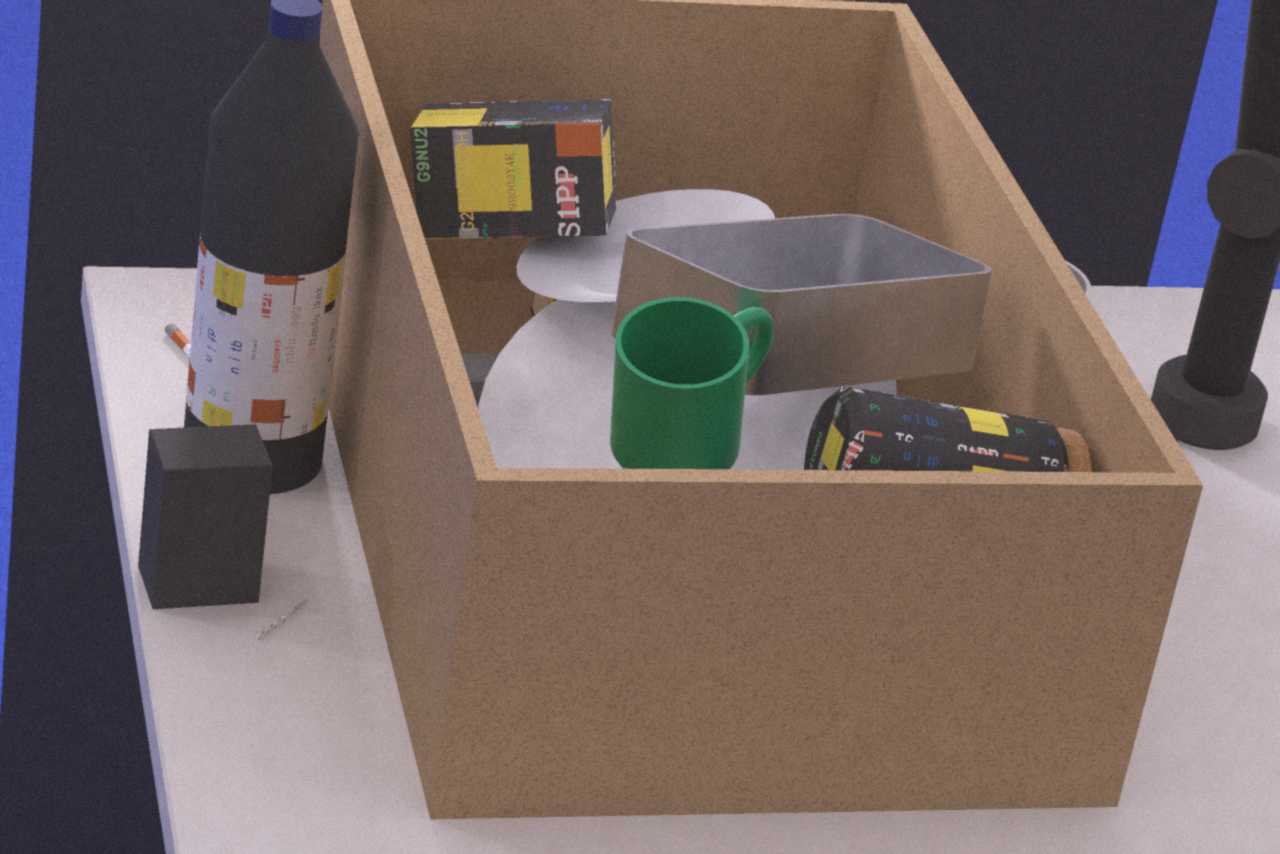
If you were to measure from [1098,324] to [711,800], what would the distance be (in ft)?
1.185

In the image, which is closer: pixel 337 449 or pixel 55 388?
pixel 337 449

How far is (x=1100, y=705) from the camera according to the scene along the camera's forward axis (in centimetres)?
195.2

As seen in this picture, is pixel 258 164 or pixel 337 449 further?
pixel 337 449

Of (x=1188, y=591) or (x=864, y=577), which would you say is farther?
(x=1188, y=591)

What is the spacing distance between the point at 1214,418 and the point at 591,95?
1.549 ft

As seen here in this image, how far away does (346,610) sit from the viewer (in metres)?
2.054

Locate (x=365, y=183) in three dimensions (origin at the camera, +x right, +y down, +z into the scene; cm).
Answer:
(-16.7, -14.8, 211.8)

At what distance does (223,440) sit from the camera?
201.2 cm

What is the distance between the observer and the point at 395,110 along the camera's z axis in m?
2.325

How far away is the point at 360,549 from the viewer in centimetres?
211.1

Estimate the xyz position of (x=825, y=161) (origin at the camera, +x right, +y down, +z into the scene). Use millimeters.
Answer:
(129, -184, 2415)

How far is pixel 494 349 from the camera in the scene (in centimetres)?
233.2

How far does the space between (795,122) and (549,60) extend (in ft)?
0.600

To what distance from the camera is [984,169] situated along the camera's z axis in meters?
2.187

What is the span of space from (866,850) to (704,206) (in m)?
0.531

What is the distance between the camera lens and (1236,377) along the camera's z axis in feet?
7.700

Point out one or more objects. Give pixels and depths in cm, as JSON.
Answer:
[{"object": "box", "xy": [514, 169], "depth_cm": 224.1}]
